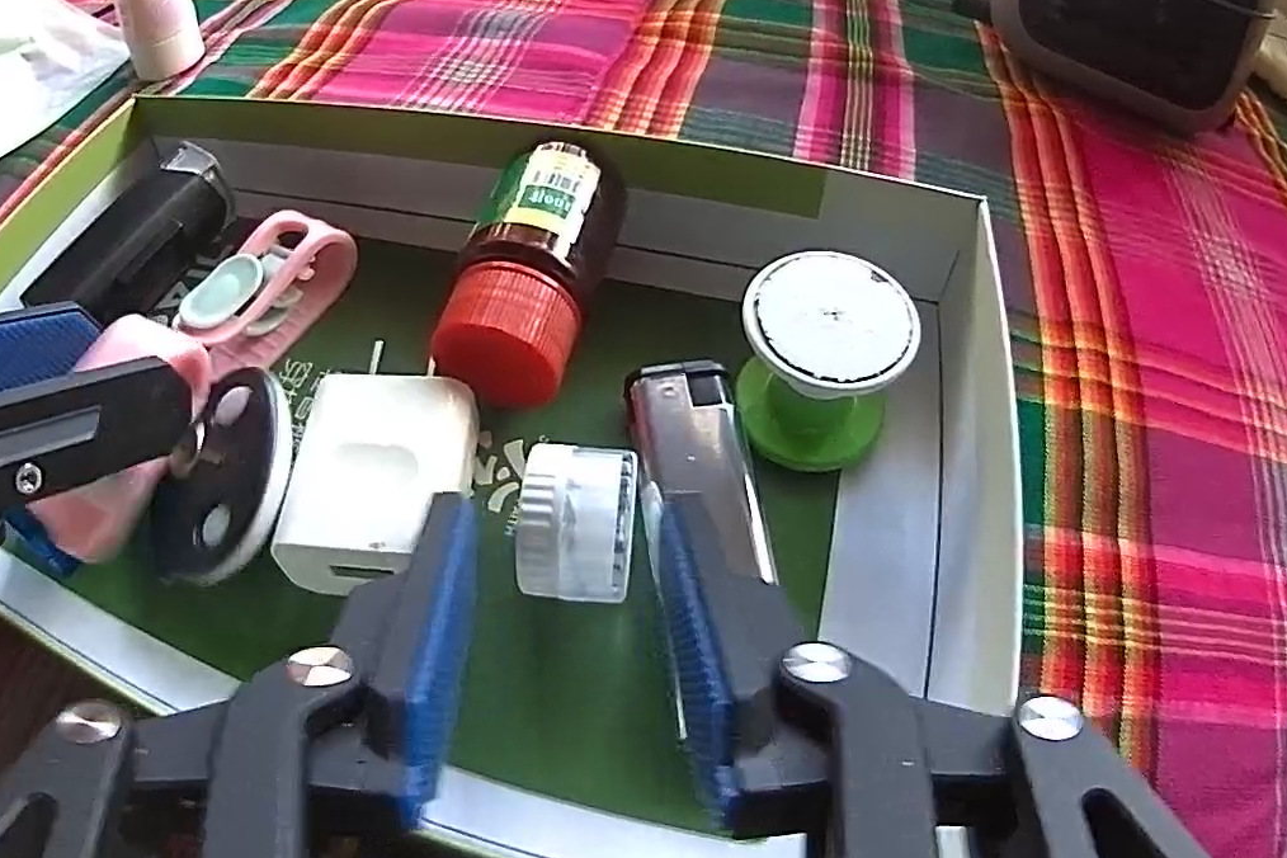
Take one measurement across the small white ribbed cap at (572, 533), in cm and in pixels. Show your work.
Physical size ≈ 2.7 cm
Opposite edges: (566, 601), (582, 446)
Size in pixels = √((582 - 566)² + (601 - 446)²) = 156 px
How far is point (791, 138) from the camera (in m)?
0.23
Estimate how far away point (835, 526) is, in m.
0.14
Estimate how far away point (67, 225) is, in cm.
19.5
